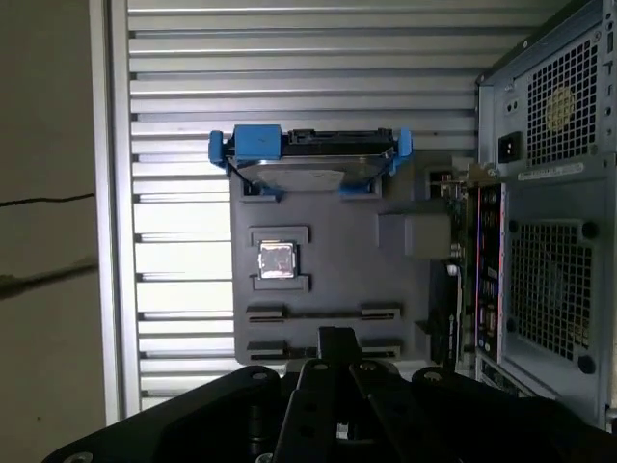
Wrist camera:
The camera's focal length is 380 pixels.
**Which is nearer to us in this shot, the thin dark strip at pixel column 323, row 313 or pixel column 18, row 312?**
thin dark strip at pixel column 323, row 313

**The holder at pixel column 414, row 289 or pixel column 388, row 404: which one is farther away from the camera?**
holder at pixel column 414, row 289

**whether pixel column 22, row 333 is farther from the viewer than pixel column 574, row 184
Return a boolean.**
true

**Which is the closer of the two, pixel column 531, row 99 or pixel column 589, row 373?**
pixel column 589, row 373

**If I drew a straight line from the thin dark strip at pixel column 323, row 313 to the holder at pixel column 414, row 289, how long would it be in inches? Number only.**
3.6

